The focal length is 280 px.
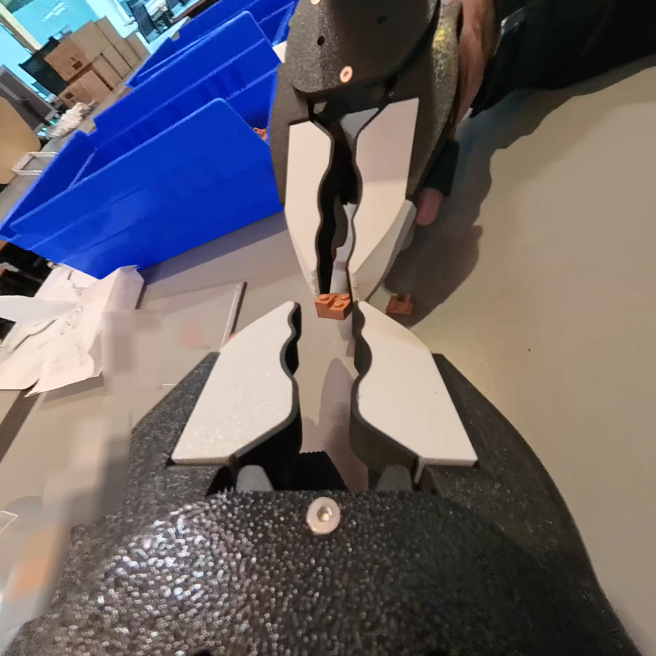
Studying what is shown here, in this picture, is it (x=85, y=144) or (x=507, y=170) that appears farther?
(x=85, y=144)

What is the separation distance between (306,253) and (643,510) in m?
0.171

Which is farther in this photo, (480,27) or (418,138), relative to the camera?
(480,27)

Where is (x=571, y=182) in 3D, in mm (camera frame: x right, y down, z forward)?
(150, -90, 170)

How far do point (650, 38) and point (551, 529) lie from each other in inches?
12.22

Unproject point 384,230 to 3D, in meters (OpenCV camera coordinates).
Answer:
(0.026, -0.045, 0.126)

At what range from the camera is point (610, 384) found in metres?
0.119

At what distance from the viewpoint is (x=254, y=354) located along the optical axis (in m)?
0.092

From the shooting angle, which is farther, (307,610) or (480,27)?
(480,27)

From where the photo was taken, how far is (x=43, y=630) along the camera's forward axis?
0.131ft

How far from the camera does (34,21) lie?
4135 mm

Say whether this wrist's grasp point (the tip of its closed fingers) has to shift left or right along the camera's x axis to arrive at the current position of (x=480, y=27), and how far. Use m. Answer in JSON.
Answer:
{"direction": "right", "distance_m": 0.083}

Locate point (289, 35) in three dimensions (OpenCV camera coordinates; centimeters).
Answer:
(-1.9, -14.4, 13.5)

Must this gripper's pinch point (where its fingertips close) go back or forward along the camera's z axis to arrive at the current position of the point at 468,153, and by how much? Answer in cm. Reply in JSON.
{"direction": "forward", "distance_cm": 7.3}

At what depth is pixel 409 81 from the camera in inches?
4.55

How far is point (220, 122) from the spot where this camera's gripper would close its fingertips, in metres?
0.166

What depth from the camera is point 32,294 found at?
1.478 metres

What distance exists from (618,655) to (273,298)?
0.217 metres

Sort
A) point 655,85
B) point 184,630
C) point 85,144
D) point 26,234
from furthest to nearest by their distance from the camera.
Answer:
point 85,144 > point 26,234 > point 655,85 > point 184,630

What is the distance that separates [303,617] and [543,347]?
0.150m

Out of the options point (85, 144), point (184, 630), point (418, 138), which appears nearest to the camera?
point (184, 630)

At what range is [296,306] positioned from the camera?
0.120 m

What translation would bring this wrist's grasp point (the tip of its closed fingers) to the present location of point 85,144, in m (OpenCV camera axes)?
(-0.328, -0.238, 0.231)

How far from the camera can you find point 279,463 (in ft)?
0.242

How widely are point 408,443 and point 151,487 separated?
0.184ft

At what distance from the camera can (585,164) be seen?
17.2cm

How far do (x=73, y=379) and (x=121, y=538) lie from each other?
0.949 feet
